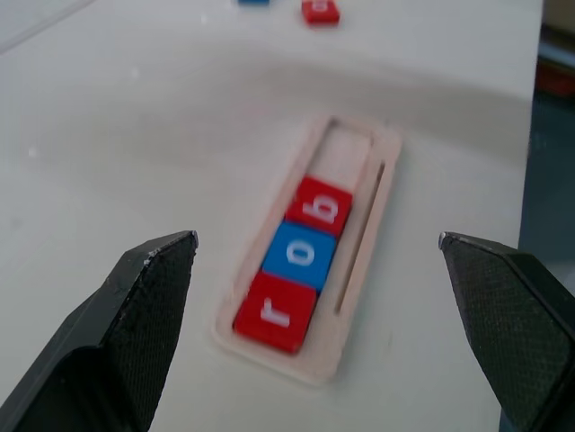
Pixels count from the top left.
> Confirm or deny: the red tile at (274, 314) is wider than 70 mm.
Nope.
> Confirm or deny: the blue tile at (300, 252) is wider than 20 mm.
Yep.
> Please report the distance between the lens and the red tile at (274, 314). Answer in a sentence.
The red tile at (274, 314) lies at roughly 159 mm from the camera.
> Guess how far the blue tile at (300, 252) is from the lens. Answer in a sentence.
Along the camera's viewing axis, the blue tile at (300, 252) is 178 mm out.
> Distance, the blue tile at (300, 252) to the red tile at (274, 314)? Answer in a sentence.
Measured point to point, the blue tile at (300, 252) and the red tile at (274, 314) are 35 mm apart.
